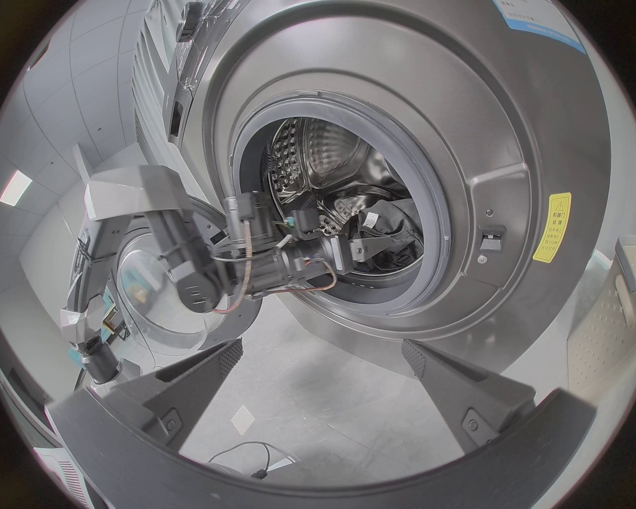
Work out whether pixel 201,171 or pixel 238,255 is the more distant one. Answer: Pixel 201,171.
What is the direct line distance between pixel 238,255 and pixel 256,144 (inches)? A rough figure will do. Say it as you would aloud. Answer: Six inches.
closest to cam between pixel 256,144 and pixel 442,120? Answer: Pixel 442,120.
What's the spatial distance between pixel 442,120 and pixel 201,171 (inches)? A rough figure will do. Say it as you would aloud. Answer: Sixteen inches.
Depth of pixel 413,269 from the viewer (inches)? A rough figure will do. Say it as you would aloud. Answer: Ten inches.
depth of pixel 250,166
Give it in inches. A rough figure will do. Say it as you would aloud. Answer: Nine inches.
